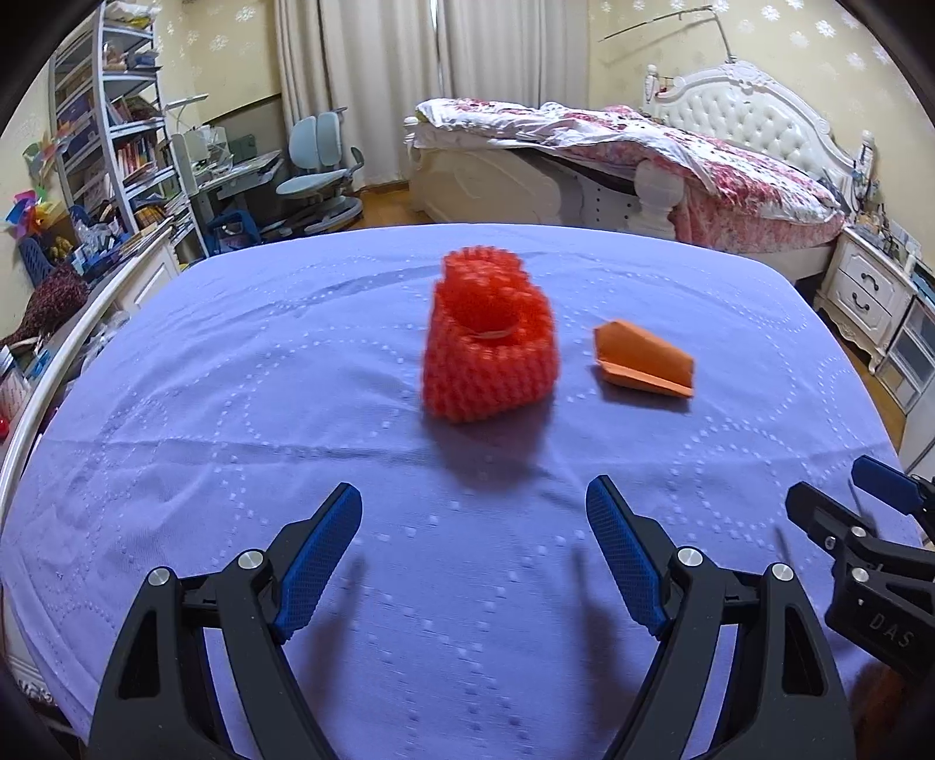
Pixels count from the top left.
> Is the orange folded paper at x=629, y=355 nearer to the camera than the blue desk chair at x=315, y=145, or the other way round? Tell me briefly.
The orange folded paper.
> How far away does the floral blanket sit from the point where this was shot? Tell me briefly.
It's about 525 mm away.
